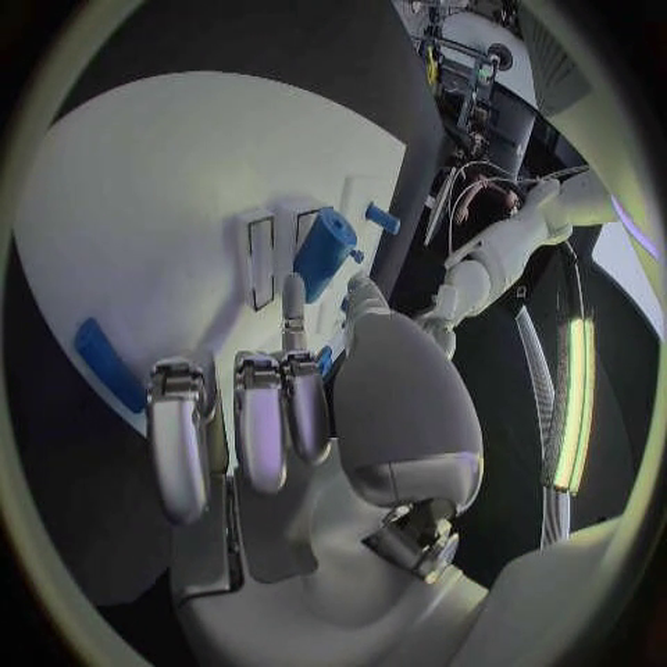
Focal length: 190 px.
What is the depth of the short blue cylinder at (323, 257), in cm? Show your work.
Real size ~ 2.7 cm
Edge pixels: (303, 244), (338, 268)
Size in the image = sqrt((338 - 303)**2 + (268 - 244)**2) = 42 px
Distance from the camera = focal length * real size / size in the image = 190 * 2.7 / 42 = 12.2 cm
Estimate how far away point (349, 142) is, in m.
0.138
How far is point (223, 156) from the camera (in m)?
0.071
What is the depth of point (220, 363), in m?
0.139
